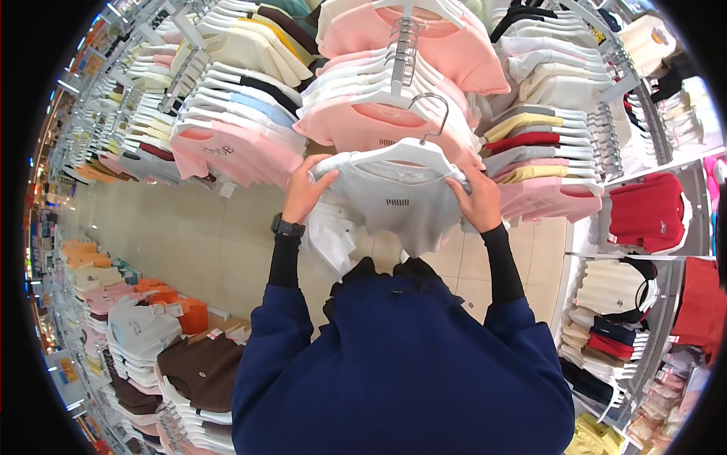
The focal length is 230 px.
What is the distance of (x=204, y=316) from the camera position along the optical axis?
57.13 inches

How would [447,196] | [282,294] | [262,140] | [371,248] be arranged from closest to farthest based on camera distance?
[282,294]
[447,196]
[262,140]
[371,248]

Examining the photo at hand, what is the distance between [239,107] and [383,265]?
50.72 inches

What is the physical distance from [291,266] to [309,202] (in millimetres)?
121

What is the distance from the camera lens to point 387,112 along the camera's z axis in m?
0.482

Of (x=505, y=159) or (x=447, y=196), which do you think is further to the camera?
(x=505, y=159)

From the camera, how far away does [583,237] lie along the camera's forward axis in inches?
55.32

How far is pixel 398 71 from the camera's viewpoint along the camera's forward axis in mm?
294

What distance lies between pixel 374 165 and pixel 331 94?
0.233 meters

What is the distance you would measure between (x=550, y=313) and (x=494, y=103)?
5.881 ft

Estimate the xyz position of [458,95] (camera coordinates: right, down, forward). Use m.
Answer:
(0.198, -0.359, 0.492)

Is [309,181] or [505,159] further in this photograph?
[505,159]

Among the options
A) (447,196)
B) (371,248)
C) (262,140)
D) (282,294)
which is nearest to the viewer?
(282,294)

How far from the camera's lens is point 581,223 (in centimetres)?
138.8

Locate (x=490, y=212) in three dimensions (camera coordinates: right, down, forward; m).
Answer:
(0.181, -0.038, 0.353)

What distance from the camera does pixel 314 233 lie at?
0.452 m

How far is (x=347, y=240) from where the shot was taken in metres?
0.703

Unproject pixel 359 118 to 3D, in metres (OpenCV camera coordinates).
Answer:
(-0.051, -0.282, 0.510)

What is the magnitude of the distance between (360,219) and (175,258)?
6.354ft

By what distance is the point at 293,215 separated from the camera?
0.374 m

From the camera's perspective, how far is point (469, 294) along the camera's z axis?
1.538m

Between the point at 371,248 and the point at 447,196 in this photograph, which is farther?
the point at 371,248

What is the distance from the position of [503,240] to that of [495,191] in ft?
0.294
